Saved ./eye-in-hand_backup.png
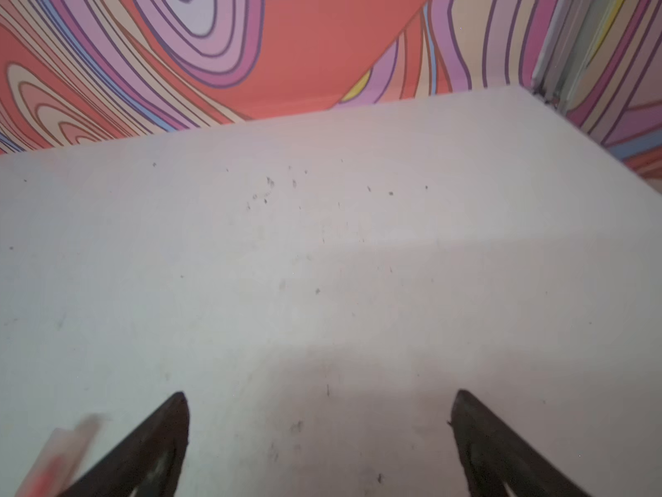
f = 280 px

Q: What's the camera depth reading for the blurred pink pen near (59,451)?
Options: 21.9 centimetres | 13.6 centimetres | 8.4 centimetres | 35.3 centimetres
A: 13.6 centimetres
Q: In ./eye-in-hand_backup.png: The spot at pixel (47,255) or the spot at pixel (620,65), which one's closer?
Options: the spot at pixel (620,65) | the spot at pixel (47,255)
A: the spot at pixel (47,255)
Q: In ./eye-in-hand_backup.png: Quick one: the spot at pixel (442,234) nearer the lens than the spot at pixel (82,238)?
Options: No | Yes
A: Yes
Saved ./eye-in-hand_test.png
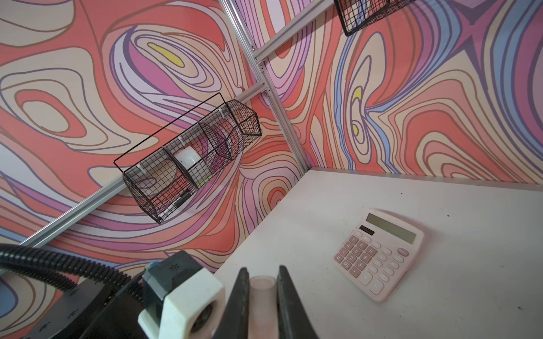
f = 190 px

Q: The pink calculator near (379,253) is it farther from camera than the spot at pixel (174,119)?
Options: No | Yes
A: No
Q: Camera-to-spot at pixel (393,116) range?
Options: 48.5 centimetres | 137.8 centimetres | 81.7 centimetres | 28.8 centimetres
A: 48.5 centimetres
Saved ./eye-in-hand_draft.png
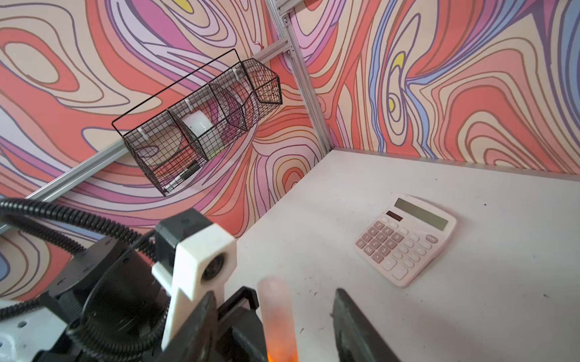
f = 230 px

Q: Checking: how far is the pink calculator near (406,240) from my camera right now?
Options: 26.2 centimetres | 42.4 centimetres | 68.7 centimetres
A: 42.4 centimetres
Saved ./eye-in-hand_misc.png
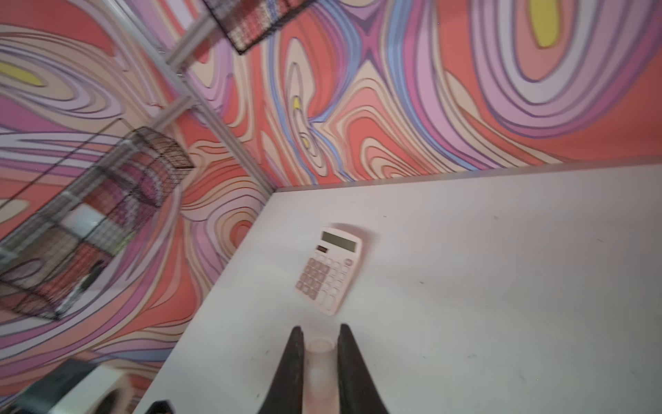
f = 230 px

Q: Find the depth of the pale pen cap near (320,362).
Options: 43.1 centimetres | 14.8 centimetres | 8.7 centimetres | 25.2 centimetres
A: 8.7 centimetres
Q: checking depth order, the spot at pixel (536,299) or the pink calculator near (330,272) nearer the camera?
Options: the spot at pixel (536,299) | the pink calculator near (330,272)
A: the spot at pixel (536,299)
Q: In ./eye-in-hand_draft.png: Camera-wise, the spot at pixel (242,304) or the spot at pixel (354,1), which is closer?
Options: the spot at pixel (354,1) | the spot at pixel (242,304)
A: the spot at pixel (242,304)
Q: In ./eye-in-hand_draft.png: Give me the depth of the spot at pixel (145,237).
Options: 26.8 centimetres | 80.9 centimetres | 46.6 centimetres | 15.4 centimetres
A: 15.4 centimetres
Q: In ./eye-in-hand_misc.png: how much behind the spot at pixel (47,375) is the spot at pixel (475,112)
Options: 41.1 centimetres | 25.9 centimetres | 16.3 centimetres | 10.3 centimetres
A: 25.9 centimetres
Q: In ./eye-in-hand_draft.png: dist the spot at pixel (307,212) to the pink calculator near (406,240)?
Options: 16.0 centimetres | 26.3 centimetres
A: 26.3 centimetres
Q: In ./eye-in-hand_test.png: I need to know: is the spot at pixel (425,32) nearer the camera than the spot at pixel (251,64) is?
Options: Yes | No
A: Yes
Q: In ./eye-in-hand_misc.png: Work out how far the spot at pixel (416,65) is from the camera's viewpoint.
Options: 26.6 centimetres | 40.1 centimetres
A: 40.1 centimetres
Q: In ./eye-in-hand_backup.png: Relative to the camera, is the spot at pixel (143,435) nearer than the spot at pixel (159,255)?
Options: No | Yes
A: Yes
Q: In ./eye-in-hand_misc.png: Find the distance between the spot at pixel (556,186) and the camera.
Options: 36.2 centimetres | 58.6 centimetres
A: 36.2 centimetres
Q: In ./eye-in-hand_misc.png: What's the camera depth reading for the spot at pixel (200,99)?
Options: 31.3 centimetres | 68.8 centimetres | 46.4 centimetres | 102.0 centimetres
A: 68.8 centimetres
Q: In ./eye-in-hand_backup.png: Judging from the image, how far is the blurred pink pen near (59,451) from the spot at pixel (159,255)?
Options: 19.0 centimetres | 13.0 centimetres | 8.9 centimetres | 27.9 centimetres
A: 13.0 centimetres
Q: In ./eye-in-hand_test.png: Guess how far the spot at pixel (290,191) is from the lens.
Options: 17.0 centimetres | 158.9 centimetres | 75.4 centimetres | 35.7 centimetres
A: 75.4 centimetres
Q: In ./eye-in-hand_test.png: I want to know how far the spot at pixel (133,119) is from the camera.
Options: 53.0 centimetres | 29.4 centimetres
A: 53.0 centimetres
